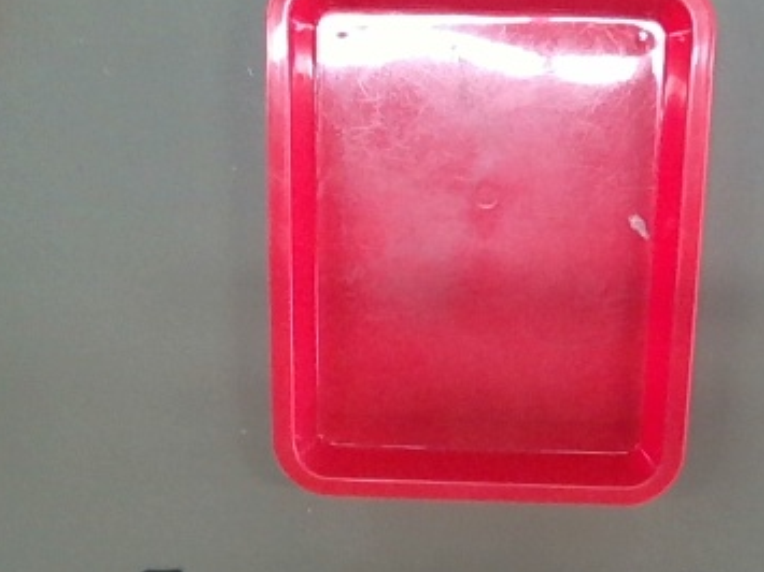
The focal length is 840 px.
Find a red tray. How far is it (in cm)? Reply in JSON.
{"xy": [491, 127], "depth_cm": 52.4}
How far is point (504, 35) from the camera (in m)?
0.51
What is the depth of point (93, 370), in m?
0.56
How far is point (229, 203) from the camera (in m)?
0.54
